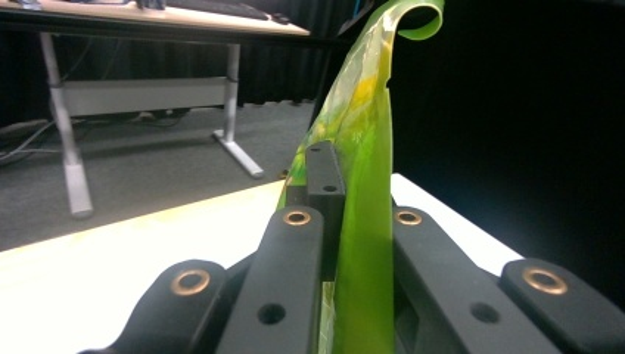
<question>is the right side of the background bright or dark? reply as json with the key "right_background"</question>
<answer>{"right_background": "dark"}</answer>
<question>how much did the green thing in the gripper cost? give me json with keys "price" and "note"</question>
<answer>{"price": null, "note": "can't tell the price from a photo"}</answer>
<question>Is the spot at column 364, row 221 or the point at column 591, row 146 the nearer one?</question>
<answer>the spot at column 364, row 221</answer>
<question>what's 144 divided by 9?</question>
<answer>it's 16</answer>
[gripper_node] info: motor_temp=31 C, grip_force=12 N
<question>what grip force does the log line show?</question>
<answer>the log shows a grip force of 12 N.</answer>
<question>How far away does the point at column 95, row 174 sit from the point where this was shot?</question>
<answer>about 1.43 metres</answer>
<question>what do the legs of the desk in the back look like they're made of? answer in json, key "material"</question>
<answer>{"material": "metal"}</answer>
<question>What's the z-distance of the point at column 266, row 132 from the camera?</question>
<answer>about 2.16 metres</answer>
